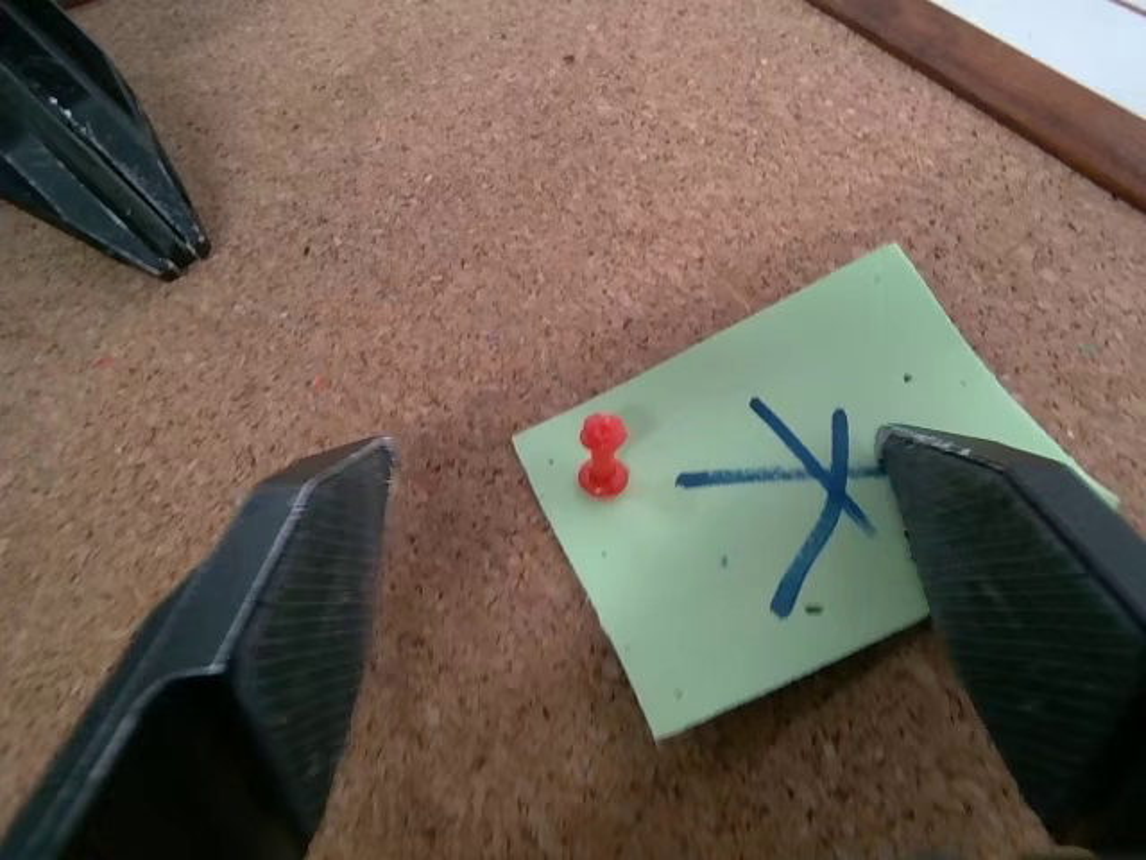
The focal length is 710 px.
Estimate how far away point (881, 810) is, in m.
0.09
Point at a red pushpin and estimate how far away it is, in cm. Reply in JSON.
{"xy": [602, 475], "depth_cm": 11.0}
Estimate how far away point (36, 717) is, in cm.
10.2
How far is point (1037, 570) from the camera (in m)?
0.07
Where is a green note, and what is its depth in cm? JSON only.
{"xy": [677, 565], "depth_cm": 10.4}
